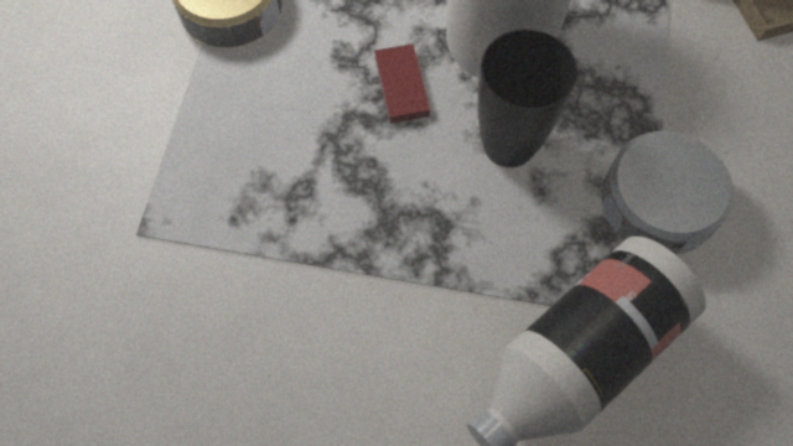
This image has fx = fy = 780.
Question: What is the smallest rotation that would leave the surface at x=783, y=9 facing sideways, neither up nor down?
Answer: Approximately 90°.

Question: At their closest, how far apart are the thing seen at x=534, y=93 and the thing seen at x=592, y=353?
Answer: Approximately 87 mm.

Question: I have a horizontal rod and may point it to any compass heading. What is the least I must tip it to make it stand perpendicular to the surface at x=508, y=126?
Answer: Approximately 3°.

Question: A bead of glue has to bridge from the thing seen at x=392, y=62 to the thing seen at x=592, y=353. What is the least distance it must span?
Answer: Approximately 173 mm.

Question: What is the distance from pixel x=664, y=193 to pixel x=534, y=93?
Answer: Approximately 115 mm.

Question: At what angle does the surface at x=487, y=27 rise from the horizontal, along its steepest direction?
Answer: Approximately 88°.

